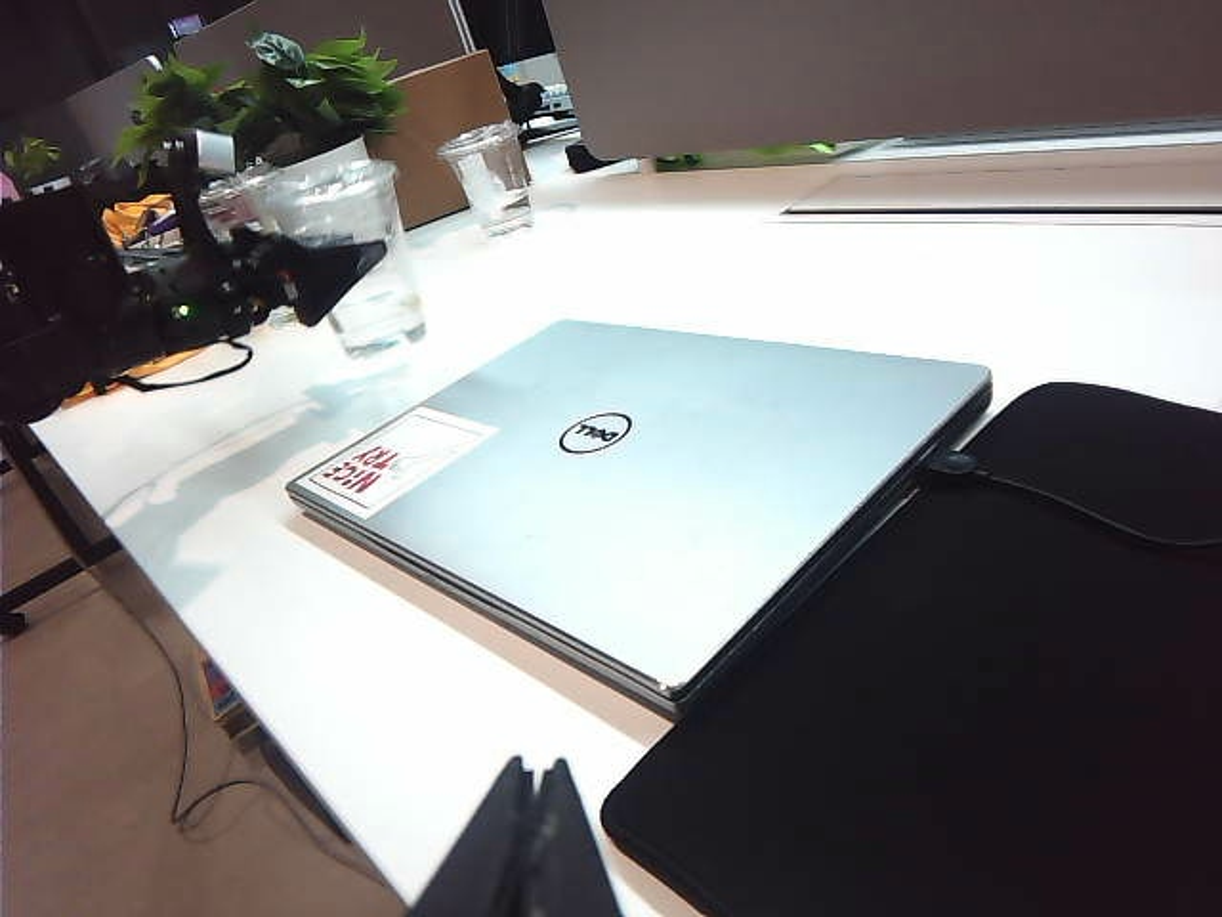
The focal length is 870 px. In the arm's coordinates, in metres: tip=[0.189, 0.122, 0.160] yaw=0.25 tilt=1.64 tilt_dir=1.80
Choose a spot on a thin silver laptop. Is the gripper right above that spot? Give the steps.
Thin silver laptop: at (634, 495)
Going straight down, the gripper lands: below the image
Offset right in the image: about -0.019 m
Offset up in the image: about 0.273 m
Image right, in the arm's axes = (cos(yaw), sin(yaw)) = (cos(0.25), sin(0.25)) = (0.969, 0.247)
Image up, in the arm's axes = (-sin(yaw), cos(yaw)) = (-0.247, 0.969)
Move = offset right * image right + offset up * image up = -0.019 * (0.969, 0.247) + 0.273 * (-0.247, 0.969) = (-0.086, 0.260) m
Goal = tip + move = (0.189, 0.122) + (-0.086, 0.260) = (0.103, 0.382) m
Distance to move = sqrt((-0.086)^2 + 0.260^2) = 0.274 m
Lined up (within 0.02 m)? 0.274 >= 0.02, so no
